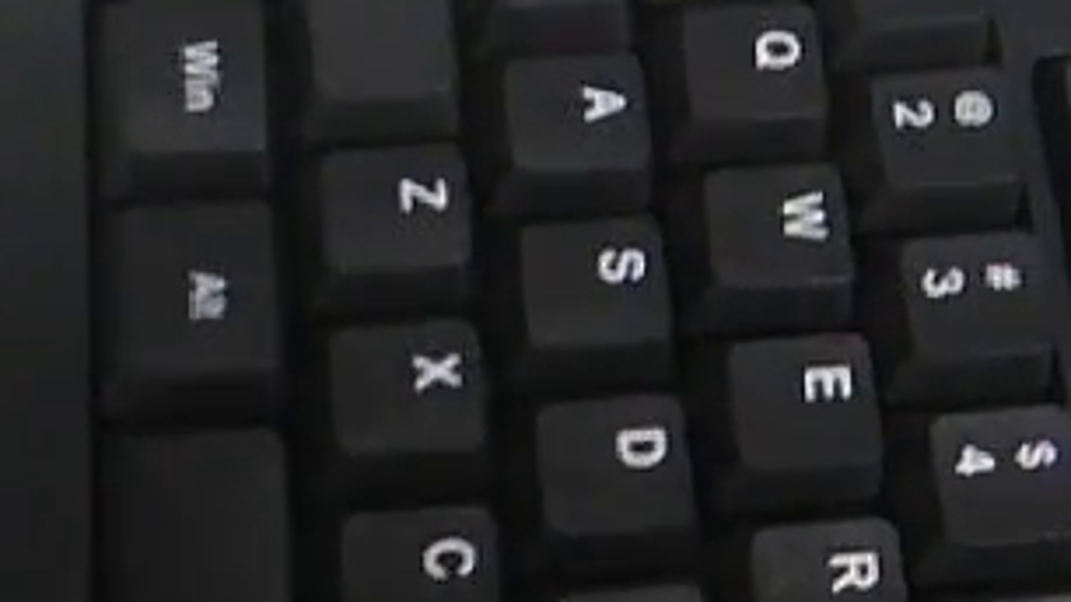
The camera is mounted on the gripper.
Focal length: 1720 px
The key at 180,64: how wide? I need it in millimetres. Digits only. 17
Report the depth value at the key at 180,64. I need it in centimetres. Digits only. 17.6
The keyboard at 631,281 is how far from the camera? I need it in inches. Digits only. 6.7
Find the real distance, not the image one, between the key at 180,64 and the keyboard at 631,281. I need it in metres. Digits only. 0.051
